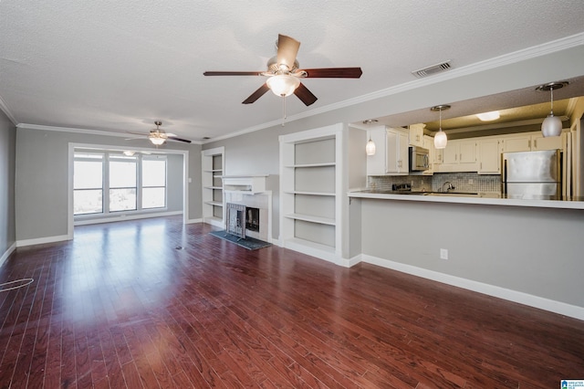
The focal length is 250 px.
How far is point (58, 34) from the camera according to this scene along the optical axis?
82.4 inches

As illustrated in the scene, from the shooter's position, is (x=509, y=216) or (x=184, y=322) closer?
(x=184, y=322)

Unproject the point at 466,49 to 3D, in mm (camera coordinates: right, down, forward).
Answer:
(1668, -1381, 2357)

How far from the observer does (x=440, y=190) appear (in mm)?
6504

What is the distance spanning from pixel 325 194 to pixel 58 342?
12.1ft

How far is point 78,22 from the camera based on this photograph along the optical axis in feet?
6.38

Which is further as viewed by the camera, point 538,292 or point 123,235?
point 123,235

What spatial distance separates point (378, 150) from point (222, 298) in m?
3.36

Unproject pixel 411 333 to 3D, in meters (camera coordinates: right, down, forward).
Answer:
(1.10, 1.28, 2.28)

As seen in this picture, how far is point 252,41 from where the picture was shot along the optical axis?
221cm

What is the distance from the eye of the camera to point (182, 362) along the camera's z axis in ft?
6.29

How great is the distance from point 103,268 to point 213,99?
3174 millimetres

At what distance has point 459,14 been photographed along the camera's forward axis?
1867 millimetres

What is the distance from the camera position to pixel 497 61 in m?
2.52

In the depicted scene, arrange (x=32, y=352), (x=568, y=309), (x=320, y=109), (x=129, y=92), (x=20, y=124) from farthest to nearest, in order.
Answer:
(x=20, y=124), (x=320, y=109), (x=129, y=92), (x=568, y=309), (x=32, y=352)

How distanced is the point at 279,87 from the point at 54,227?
263 inches

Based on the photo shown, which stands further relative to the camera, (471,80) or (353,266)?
(353,266)

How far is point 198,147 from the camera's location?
800 cm

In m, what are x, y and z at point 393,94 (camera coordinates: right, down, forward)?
(1.38, -1.35, 3.34)

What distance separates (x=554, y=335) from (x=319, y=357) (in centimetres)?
216

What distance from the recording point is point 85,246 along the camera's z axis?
5262 millimetres

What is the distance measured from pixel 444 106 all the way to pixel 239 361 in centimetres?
346

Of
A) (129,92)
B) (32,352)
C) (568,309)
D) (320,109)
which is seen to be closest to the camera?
(32,352)
